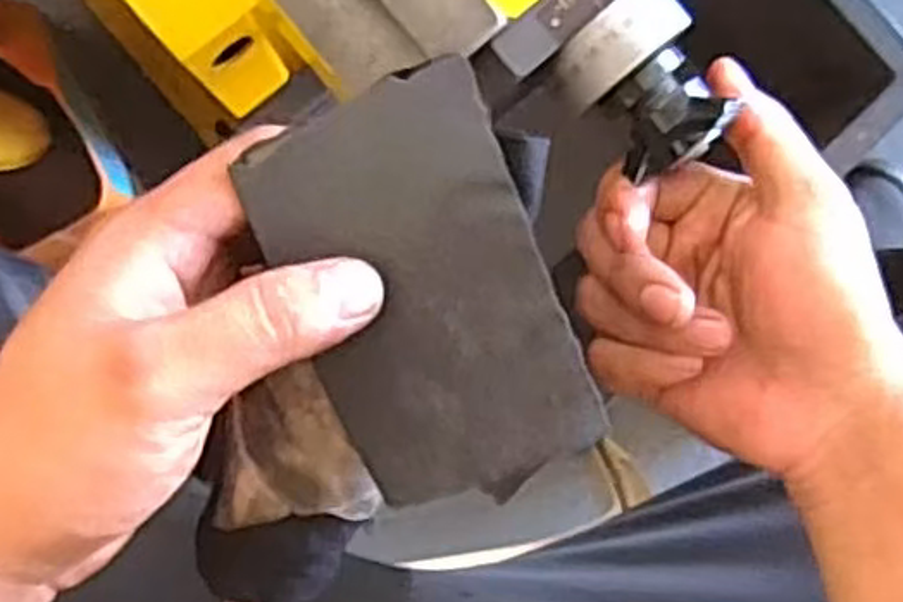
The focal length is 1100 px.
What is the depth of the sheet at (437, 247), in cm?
29.9
